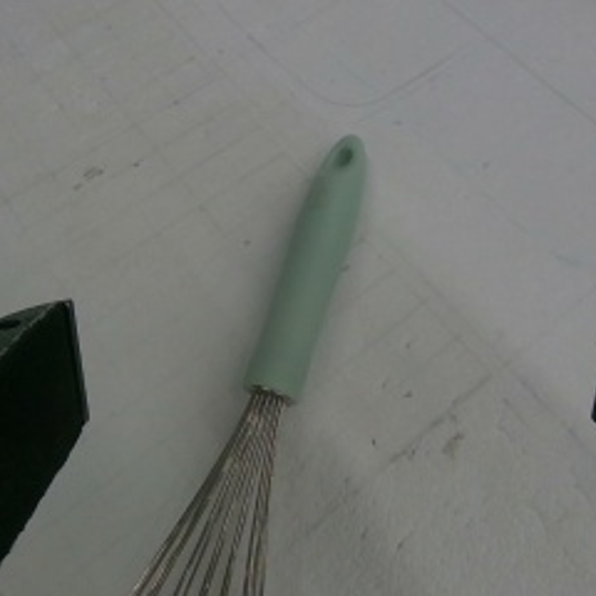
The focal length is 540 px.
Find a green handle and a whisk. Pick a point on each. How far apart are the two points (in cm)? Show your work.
Green handle: at (319, 244), depth ≈ 21.5 cm
Whisk: at (217, 540), depth ≈ 19.2 cm
Gap across the image ≈ 11.4 cm
Depth gap = 21.5 - 19.2 = 2.3 cm
Straight-line distance = √(gap across the image² + depth gap²) = √(11.4² + 2.3²) = 11.6 cm
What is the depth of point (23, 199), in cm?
24.8
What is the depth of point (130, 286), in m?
0.230
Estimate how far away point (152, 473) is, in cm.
20.1
